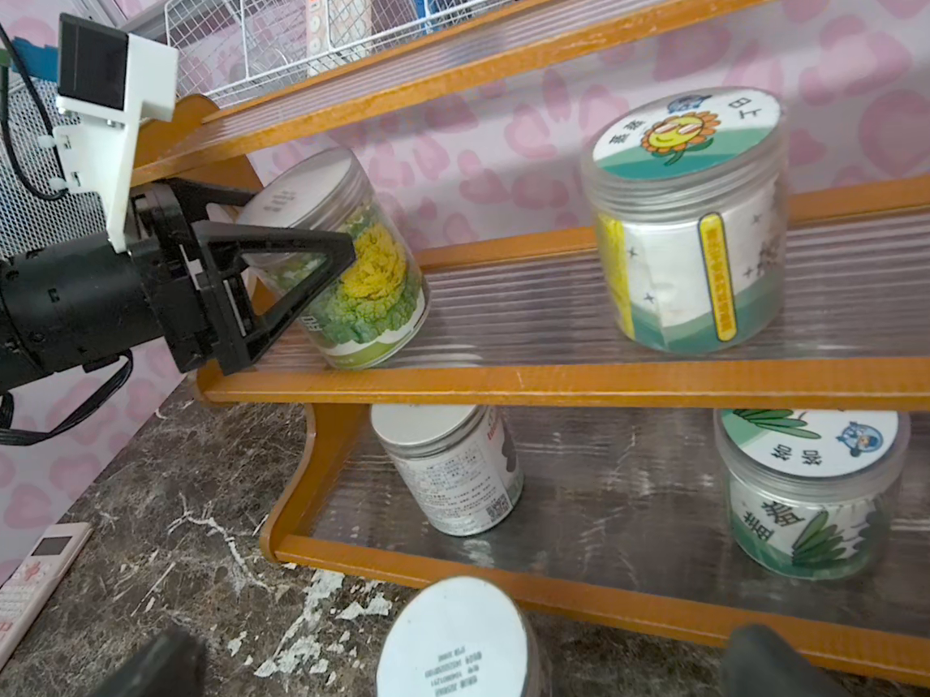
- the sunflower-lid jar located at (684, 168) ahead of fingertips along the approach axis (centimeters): 17
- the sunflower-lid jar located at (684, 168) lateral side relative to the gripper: right
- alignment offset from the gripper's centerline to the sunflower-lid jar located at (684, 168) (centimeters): right by 9, then up by 5
